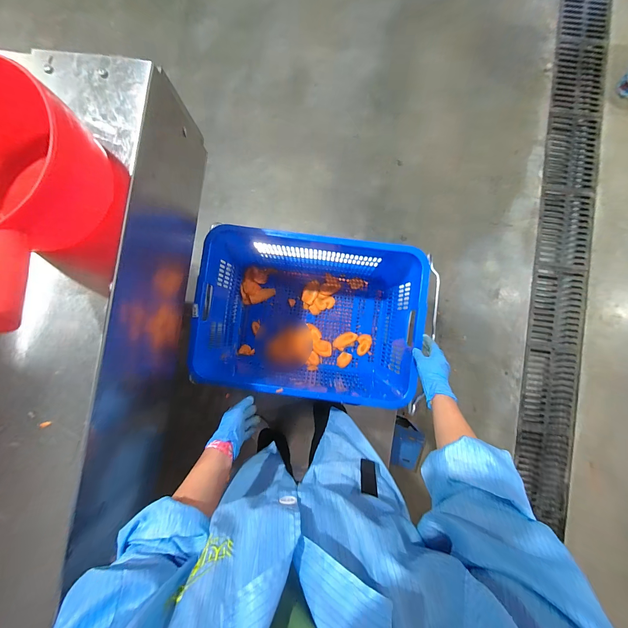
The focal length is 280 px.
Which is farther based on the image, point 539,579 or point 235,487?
point 235,487

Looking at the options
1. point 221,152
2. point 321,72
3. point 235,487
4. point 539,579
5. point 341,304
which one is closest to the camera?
point 539,579

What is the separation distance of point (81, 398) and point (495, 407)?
2390mm

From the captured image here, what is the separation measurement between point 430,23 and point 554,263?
194.5cm

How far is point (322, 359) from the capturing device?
3.315 feet

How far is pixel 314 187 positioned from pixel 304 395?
183.6 cm

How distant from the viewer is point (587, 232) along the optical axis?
2.075 metres

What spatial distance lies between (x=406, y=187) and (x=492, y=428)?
6.185 ft

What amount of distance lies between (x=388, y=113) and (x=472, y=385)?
218.6 cm

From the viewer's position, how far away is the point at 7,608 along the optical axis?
14.00 inches

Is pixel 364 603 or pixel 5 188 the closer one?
pixel 364 603

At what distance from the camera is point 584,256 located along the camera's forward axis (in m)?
2.067

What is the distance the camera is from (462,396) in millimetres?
2116

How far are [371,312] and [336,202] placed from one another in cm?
143.4

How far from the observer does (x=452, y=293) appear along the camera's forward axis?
2.033 m

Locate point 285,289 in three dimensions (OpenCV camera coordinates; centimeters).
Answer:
(-10.5, -8.9, 102.8)

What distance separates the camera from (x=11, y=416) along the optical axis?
1.257ft

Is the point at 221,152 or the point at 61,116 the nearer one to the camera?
the point at 61,116

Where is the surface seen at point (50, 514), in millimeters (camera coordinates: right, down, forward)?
(-351, 267, 373)

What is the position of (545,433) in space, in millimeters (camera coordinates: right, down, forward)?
(1657, 854, 2008)

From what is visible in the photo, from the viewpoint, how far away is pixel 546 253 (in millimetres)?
2018

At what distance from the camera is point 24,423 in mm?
378

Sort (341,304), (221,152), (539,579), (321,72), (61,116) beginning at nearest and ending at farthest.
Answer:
(539,579)
(61,116)
(341,304)
(321,72)
(221,152)
